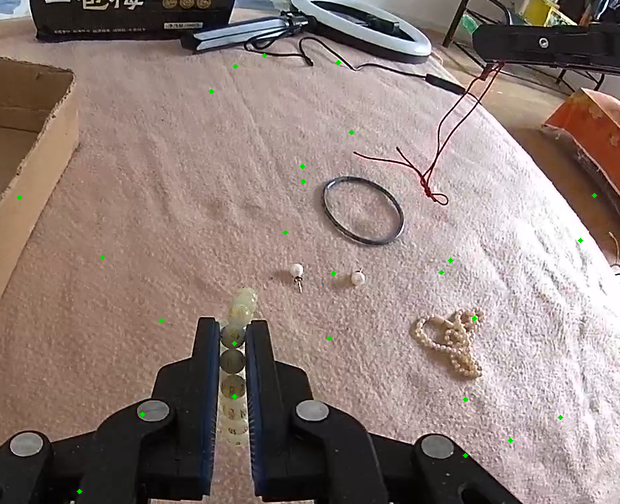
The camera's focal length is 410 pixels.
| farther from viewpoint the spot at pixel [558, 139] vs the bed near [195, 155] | spot at pixel [558, 139] |
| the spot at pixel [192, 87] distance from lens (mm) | 362 |
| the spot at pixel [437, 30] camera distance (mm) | 2035 |
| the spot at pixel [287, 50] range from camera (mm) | 475 |
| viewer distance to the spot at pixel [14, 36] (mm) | 334 |
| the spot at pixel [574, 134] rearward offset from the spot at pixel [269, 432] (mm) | 1383 |
